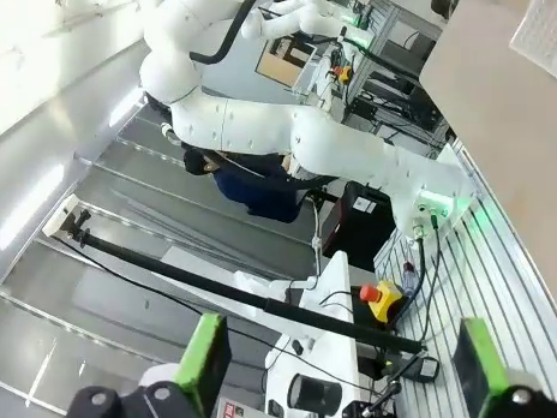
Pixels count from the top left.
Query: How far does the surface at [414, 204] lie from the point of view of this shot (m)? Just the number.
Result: 0.97
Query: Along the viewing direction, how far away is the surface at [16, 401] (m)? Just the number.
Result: 2.64
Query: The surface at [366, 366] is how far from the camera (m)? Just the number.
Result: 0.98
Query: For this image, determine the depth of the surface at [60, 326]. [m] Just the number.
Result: 3.19
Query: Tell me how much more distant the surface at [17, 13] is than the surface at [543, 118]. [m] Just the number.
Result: 1.98
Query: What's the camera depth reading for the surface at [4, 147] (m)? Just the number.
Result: 2.97
